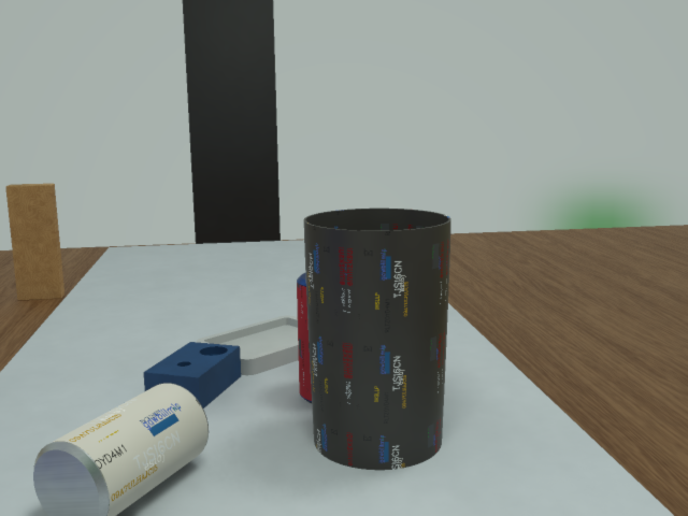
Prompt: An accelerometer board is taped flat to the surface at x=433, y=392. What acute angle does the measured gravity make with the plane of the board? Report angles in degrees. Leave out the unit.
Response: 2

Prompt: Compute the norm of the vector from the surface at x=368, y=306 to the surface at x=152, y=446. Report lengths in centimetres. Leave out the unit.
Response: 18.5

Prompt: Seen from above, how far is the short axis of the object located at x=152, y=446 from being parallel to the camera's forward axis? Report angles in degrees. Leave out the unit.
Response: 65

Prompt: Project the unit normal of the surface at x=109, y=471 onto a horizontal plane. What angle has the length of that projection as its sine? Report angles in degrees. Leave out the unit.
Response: 63

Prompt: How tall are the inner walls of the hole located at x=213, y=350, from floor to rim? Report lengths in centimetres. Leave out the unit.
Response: 0.8

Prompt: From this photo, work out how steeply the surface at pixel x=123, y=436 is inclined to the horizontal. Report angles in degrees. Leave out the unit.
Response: 36

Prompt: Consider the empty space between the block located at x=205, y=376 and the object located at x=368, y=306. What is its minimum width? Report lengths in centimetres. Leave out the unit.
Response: 12.0

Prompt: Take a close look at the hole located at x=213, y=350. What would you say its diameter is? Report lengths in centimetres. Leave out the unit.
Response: 2.9

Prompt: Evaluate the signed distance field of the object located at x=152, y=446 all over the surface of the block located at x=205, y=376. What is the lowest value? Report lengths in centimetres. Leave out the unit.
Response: 8.4

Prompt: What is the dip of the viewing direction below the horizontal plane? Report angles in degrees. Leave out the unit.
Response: 12

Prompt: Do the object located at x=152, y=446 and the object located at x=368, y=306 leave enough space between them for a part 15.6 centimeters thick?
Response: Nope

